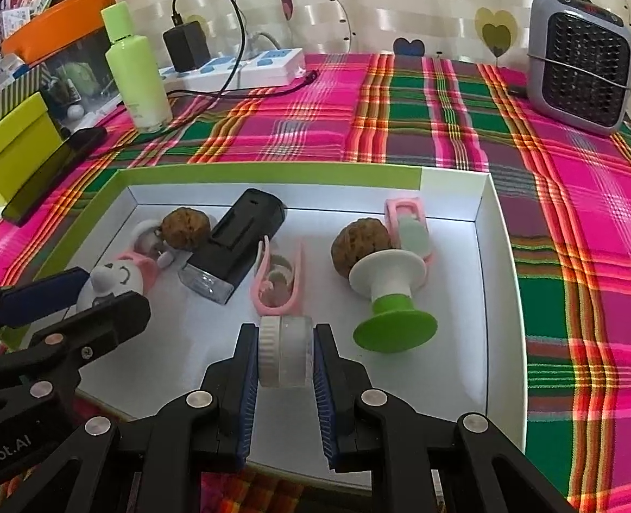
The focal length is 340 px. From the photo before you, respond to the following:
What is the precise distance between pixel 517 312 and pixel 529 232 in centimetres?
9.2

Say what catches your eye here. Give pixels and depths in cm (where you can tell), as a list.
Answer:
- small white-capped frosted jar (285,351): 11.1 cm
- brown walnut (363,245)

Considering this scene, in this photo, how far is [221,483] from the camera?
109 mm

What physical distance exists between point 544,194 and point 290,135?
0.664ft

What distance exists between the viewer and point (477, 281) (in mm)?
155

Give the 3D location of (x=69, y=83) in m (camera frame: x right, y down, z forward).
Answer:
(-0.416, -0.302, 0.403)

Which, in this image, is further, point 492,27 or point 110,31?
point 492,27

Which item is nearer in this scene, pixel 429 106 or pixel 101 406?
pixel 101 406

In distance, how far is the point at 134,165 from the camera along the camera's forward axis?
276 millimetres

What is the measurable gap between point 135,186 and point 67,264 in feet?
0.26

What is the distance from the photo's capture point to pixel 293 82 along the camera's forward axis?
351 mm

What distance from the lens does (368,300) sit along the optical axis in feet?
0.52

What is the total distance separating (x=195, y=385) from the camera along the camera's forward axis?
139 millimetres

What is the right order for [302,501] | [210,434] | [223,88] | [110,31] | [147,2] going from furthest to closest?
[147,2] > [223,88] > [110,31] > [302,501] > [210,434]

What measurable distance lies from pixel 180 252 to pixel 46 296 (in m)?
0.09

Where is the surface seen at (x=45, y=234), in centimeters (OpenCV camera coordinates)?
(-24.6, -1.9, 23.3)

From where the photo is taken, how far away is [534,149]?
22.5 cm

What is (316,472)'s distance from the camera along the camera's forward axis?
4.38 inches
